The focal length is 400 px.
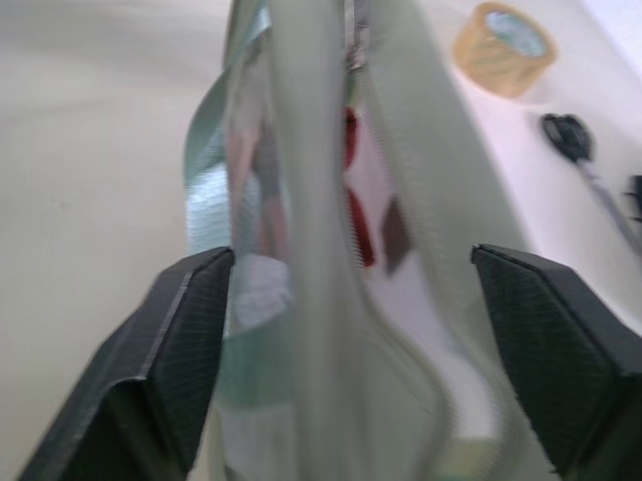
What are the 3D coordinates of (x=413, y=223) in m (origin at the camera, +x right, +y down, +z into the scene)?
(0.029, -0.005, 0.119)

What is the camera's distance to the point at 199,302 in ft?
0.249

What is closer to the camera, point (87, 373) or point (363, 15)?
point (87, 373)

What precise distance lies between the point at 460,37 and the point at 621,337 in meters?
0.455

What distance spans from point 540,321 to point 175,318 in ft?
0.218

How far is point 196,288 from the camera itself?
7.6 centimetres

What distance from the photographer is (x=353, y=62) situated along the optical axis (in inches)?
4.43

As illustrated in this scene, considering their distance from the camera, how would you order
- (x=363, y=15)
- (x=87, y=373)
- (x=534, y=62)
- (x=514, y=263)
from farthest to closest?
(x=534, y=62), (x=363, y=15), (x=514, y=263), (x=87, y=373)

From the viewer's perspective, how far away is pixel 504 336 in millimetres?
87

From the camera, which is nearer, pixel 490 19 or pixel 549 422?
pixel 549 422

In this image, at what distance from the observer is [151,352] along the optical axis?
6.1 cm

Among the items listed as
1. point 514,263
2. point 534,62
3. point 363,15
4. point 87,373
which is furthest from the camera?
point 534,62

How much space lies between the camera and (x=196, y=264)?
0.083m

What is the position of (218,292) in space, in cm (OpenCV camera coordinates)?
(-2.1, 1.1, 8.6)

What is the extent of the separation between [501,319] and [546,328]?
0.63 inches

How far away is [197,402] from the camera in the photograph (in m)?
0.071

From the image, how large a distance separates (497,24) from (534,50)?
2.01 inches

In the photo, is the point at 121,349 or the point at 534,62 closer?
the point at 121,349

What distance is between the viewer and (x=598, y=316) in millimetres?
65

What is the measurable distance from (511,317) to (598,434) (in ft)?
0.087

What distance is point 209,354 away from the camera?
0.078 metres

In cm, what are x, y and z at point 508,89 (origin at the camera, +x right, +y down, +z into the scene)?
(21.7, -17.0, 44.6)

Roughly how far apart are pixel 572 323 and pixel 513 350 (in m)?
0.020
